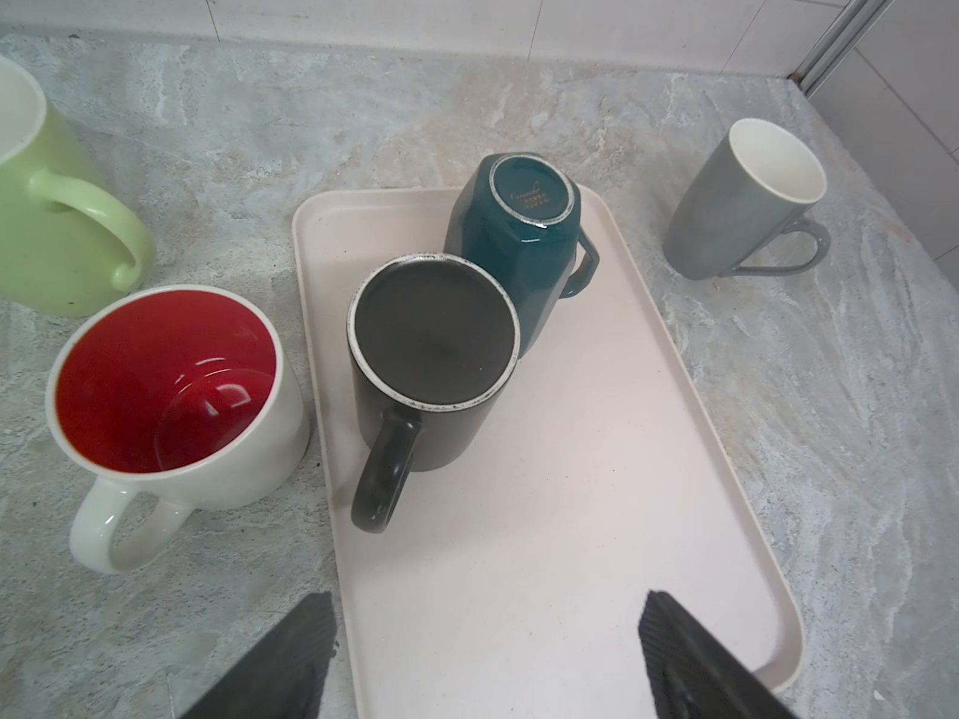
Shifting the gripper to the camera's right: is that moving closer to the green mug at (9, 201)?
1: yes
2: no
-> 2: no
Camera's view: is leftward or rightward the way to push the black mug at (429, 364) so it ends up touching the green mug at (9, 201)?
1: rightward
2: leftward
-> 2: leftward
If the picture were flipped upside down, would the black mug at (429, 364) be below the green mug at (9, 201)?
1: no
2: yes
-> 1: no
